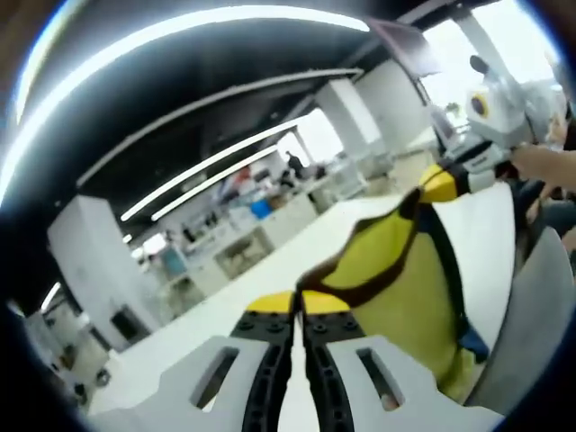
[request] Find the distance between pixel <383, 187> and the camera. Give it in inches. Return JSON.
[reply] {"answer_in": 131.4}
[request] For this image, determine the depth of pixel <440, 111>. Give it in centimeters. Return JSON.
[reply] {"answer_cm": 73.9}
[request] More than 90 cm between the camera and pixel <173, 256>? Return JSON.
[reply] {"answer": true}
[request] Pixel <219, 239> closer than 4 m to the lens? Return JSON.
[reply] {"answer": true}
